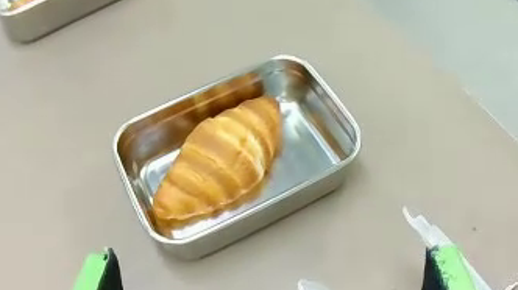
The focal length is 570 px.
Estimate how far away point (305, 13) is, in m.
0.609
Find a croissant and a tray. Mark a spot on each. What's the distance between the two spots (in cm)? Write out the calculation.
Croissant: at (220, 167), depth: about 45.4 cm
Tray: at (320, 147), depth: about 49.9 cm
Offset across the image: about 8.9 cm
Depth offset = 49.9 - 45.4 = 4.5 cm
Distance = sqrt(offset across the image^2 + depth offset^2) = sqrt(8.9^2 + 4.5^2) = 10.0 cm
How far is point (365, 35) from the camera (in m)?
0.579
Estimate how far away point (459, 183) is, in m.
0.459
